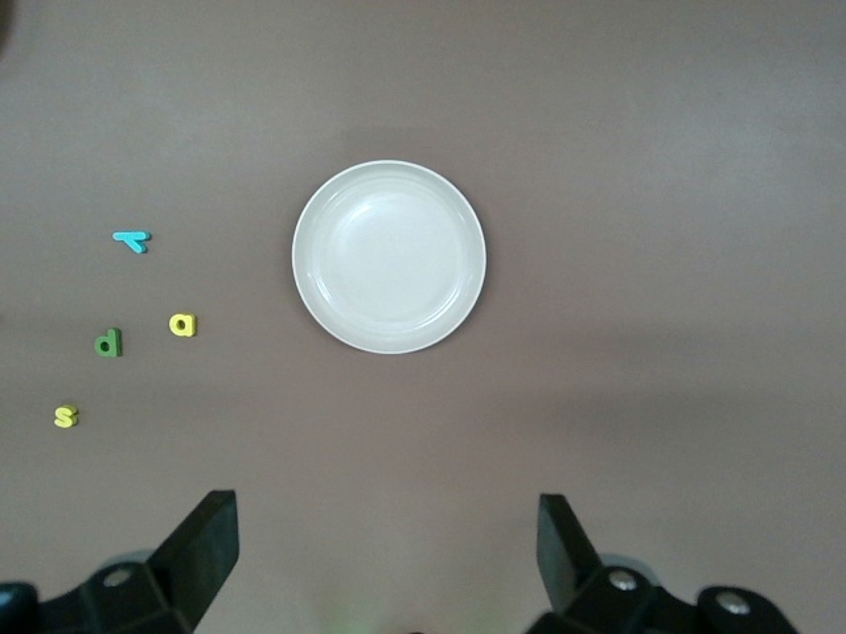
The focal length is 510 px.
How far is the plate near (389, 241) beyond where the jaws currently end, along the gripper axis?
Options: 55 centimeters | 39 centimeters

39 centimeters

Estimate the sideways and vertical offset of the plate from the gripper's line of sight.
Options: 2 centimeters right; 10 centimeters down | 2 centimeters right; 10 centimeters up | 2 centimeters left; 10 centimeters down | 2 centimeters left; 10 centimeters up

2 centimeters left; 10 centimeters up

